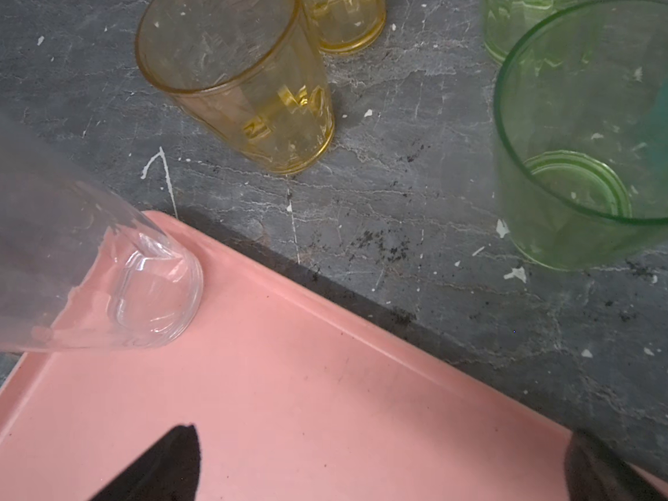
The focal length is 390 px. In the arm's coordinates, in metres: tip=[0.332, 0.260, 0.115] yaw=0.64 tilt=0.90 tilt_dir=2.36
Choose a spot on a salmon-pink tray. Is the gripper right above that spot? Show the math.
Salmon-pink tray: pixel (372, 461)
Spot straight below the gripper: (415, 424)
Gap right in the image ≈ -0.021 m
Gap up in the image ≈ -0.014 m
Image right, in the arm's axes = (cos(yaw), sin(yaw)) = (cos(0.64), sin(0.64)) = (0.802, 0.597)
Image up, in the arm's axes = (-sin(yaw), cos(yaw)) = (-0.597, 0.802)
Move = gap right × image right + gap up × image up = -0.021 × (0.802, 0.597) + (-0.014) × (-0.597, 0.802) = (-0.008, -0.024) m
Goal = tip + move = (0.332, 0.260) + (-0.008, -0.024) = (0.324, 0.236) m
Length of the move = √((-0.008)² + (-0.024)²) = 0.025 m
Lined up (within 0.02 m)? 0.025 ≥ 0.02, so no
